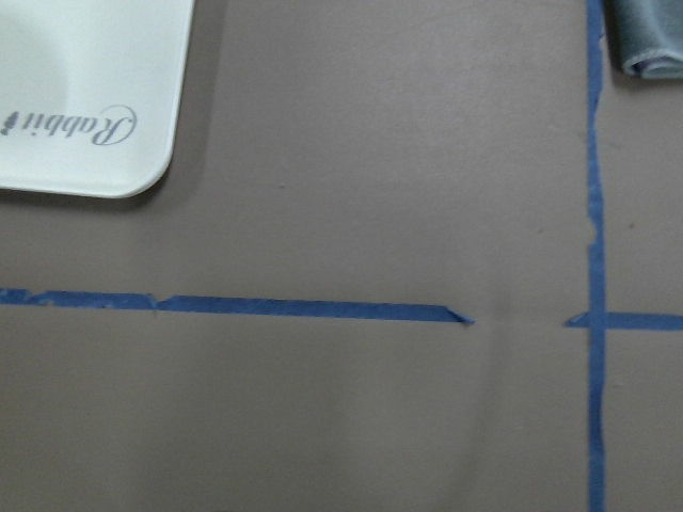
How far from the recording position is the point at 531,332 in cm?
29.7

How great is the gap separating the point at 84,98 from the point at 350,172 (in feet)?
0.60

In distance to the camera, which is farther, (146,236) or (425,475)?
(146,236)

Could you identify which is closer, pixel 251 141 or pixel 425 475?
pixel 425 475

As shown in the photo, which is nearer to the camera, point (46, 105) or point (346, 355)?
point (346, 355)

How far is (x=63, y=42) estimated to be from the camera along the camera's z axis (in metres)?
0.33

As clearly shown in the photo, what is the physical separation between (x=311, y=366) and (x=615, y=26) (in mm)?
291

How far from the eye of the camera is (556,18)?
0.32 m

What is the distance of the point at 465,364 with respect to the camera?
29.6 cm

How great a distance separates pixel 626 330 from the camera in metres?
0.29

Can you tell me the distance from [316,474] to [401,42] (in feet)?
0.91

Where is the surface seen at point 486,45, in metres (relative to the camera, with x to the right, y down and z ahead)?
(0.093, -0.136, 0.320)

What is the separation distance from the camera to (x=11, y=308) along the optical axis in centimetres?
30.9

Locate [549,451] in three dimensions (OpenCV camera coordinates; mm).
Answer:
(121, 116, 288)

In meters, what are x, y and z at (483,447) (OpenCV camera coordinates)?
(0.083, 0.114, 0.290)

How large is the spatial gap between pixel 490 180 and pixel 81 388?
283 mm

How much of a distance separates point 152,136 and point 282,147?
0.08m

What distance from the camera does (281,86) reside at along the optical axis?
32.1 cm

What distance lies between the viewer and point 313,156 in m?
0.32

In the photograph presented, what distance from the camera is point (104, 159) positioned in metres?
0.32

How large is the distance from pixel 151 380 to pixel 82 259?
8.8cm
